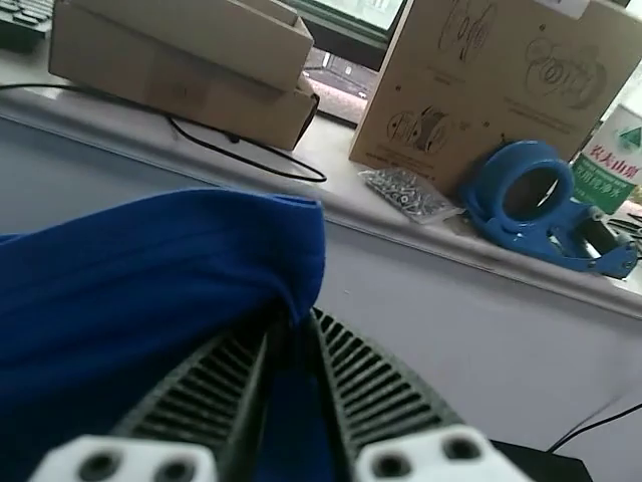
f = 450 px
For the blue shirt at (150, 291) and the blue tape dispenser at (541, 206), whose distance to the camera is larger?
The farther one is the blue tape dispenser.
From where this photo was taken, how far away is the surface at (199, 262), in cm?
I'd estimate 12.7 cm.
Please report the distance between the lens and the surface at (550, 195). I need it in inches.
The depth is 16.7 in.
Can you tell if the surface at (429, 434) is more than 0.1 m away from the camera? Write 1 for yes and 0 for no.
0
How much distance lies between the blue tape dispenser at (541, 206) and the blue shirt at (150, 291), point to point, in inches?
~15.8 in
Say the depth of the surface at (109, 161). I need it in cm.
About 33.5 cm.
